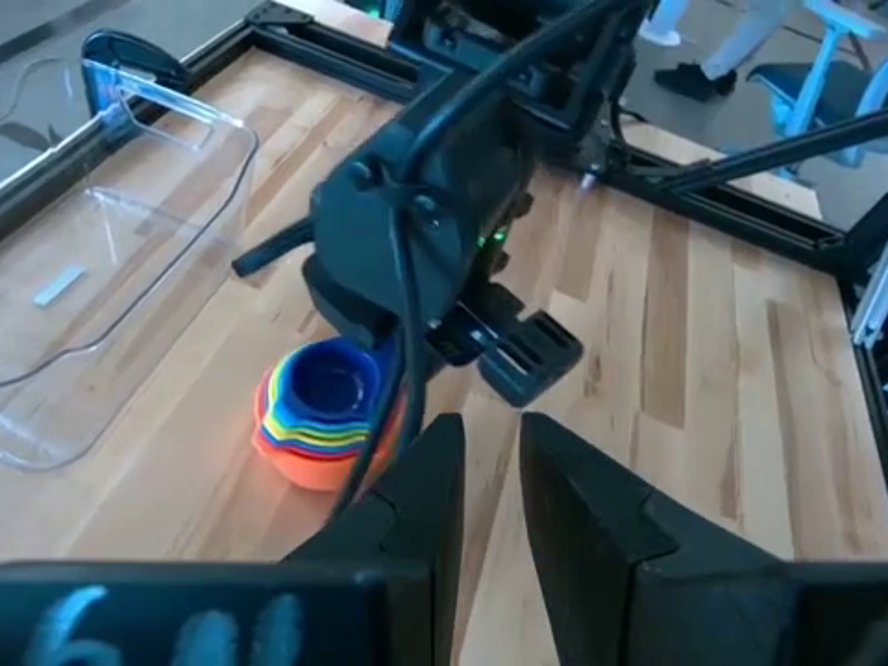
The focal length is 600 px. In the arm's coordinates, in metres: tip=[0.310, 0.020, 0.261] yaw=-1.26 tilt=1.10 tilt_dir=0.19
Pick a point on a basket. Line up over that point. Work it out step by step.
Basket: at (50, 278)
Going straight down, the gripper lands: below the image
Offset right in the image ≈ -0.240 m
Offset up in the image ≈ 0.262 m
Image right, in the arm's axes = (cos(yaw), sin(yaw)) = (cos(-1.26), sin(-1.26)) = (0.306, -0.952)
Image up, in the arm's axes = (-sin(yaw), cos(yaw)) = (0.952, 0.306)
Move = offset right × image right + offset up × image up = -0.240 × (0.306, -0.952) + 0.262 × (0.952, 0.306) = (0.176, 0.309) m
Target = tip + move = (0.310, 0.020) + (0.176, 0.309) = (0.486, 0.329) m
Distance to move = √(0.176² + 0.309²) = 0.356 m
Lined up to begin with (within 0.02 m)? 0.356 ≥ 0.02, so no
